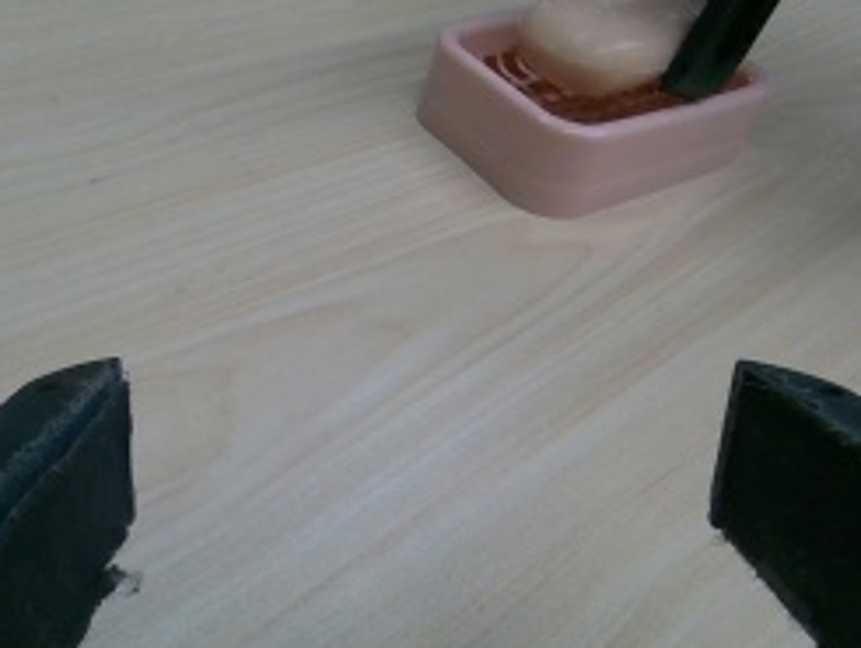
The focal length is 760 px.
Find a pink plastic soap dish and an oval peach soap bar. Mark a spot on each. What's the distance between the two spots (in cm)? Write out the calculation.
Pink plastic soap dish: at (565, 169), depth: about 25.9 cm
Oval peach soap bar: at (600, 33), depth: about 26.2 cm
Difference in the image plane: about 5.0 cm
Depth difference = 26.2 - 25.9 = 0.3 cm
Total distance = sqrt(difference in the image plane^2 + depth difference^2) = sqrt(5.0^2 + 0.3^2) = 5.0 cm
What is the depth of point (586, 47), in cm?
26.1
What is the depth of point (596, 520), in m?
0.19
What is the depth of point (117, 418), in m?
0.09
